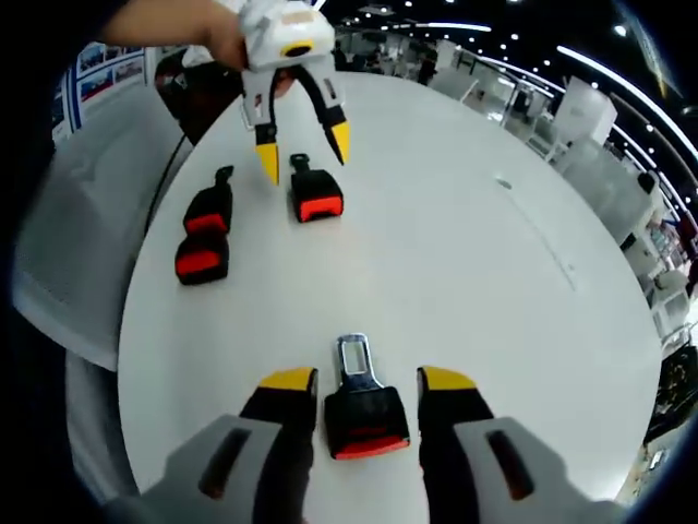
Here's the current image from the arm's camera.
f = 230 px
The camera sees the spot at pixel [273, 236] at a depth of 222 millimetres.
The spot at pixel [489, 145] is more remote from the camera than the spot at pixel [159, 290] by 373 millimetres.
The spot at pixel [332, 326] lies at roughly 176 millimetres from the camera.
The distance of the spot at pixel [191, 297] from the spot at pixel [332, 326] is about 132 millimetres.
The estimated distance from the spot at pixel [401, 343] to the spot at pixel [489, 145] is 666 millimetres.
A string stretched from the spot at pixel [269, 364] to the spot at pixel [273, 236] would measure 127 millimetres.
